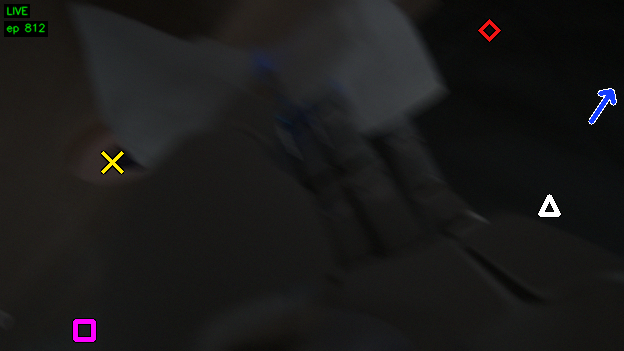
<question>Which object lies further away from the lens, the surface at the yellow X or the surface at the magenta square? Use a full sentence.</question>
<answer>Of the surface at the yellow X and the surface at the magenta square, the camera is farther from the surface at the magenta square.</answer>
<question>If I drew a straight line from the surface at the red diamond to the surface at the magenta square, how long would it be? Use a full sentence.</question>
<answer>The 3D distance between the surface at the red diamond and the surface at the magenta square comes to 1.193 metres.</answer>
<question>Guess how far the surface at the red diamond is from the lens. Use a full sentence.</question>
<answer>Seen from the camera, the surface at the red diamond lies at a depth of 0.446 metres.</answer>
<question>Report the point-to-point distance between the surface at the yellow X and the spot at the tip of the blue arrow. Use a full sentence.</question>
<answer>Taking depth into account, the surface at the yellow X and the spot at the tip of the blue arrow are 0.664 metres apart.</answer>
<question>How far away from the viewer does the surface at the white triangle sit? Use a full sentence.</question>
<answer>Looking through the camera, the surface at the white triangle is about 0.436 metres away.</answer>
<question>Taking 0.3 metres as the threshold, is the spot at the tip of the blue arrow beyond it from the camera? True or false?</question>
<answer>true</answer>
